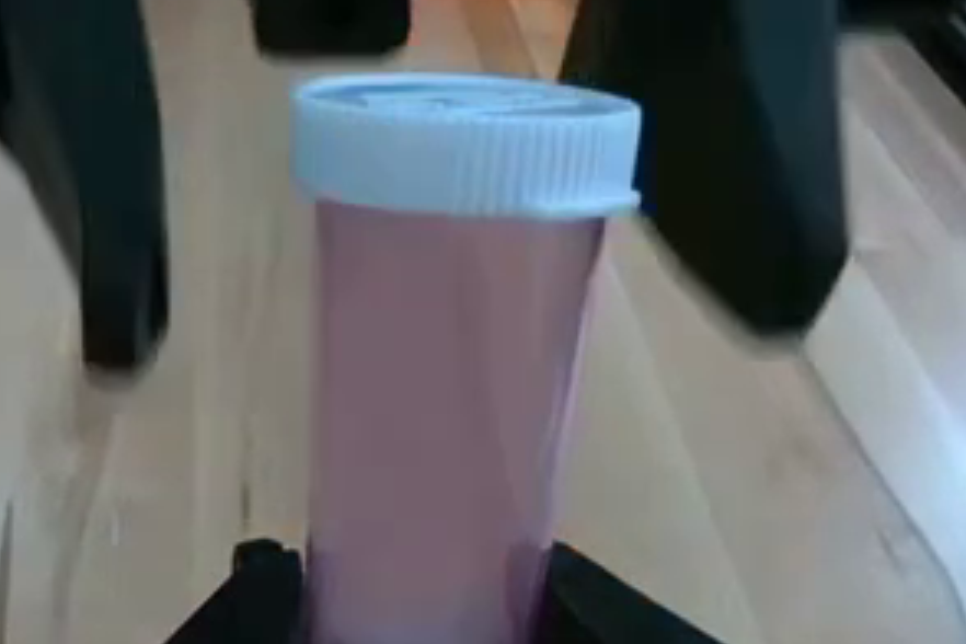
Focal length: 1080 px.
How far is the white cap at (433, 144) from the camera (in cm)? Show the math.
Real size ≈ 2.4 cm
Edge pixels: (295, 138), (636, 153)
Apparent size = √((636 − 295)² + (153 − 138)²) = 341 px
Depth = focal length × real size ÷ apparent size = 1080 × 2.4 ÷ 341 = 7.6 cm
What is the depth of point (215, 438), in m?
0.272
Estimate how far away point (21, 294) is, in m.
0.300
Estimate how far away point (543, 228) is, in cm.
7.5
